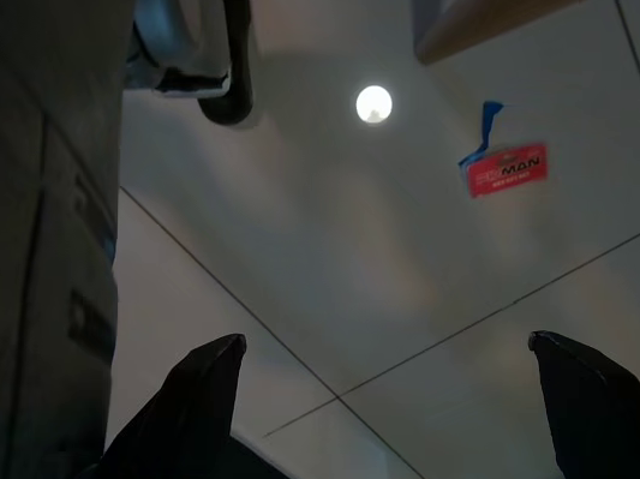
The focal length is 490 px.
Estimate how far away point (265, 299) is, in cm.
65.1
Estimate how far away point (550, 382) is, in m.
0.106
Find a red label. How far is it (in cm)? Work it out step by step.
Position in the image: (504, 169)
Edge pixels: (468, 179), (547, 159)
Apparent size = √((547 − 468)² + (179 − 159)²) = 81 px
True size ≈ 9.6 cm
Depth = focal length × true size / apparent size = 490 × 9.6 / 81 = 58.1 cm
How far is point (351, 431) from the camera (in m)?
0.789
